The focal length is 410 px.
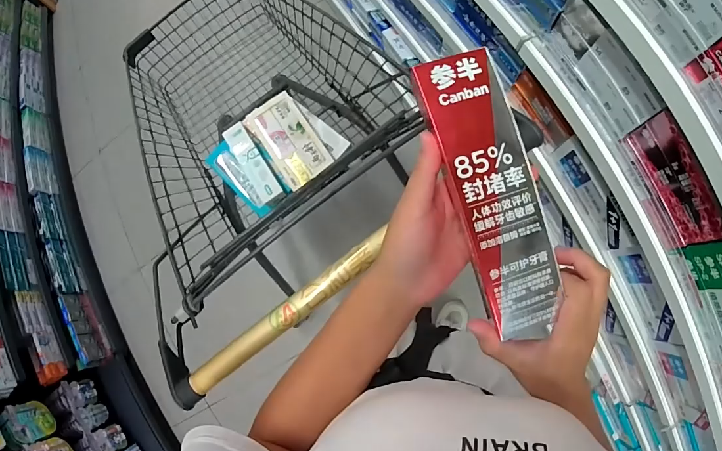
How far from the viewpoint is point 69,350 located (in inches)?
43.67

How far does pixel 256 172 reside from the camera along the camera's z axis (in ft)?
2.984

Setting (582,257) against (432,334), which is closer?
(582,257)

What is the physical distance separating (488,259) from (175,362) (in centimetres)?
39.1

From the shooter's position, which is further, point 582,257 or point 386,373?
point 386,373

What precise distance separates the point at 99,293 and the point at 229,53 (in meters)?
1.131

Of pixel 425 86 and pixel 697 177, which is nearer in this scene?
pixel 425 86

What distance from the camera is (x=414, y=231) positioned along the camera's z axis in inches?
10.73

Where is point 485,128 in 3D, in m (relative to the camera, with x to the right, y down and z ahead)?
(0.081, -0.065, 0.252)

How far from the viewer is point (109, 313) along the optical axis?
1.435 meters

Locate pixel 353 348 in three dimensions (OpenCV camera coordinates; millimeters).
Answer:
(-7, 96, 305)

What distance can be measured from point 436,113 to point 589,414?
0.934 feet

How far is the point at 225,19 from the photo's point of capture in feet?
3.077

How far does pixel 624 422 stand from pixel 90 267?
82.53 inches

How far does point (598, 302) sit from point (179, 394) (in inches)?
16.82

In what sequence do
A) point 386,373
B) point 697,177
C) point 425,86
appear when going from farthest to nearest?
1. point 697,177
2. point 386,373
3. point 425,86

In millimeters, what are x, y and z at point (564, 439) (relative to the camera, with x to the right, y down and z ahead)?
(128, 136, 206)

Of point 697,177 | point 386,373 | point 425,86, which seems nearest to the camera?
point 425,86

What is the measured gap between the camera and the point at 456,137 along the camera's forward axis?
0.839 ft

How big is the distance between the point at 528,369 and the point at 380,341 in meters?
0.117

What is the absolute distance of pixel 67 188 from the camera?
4.988ft

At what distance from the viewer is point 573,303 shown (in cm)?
24.7

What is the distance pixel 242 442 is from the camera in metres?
0.244
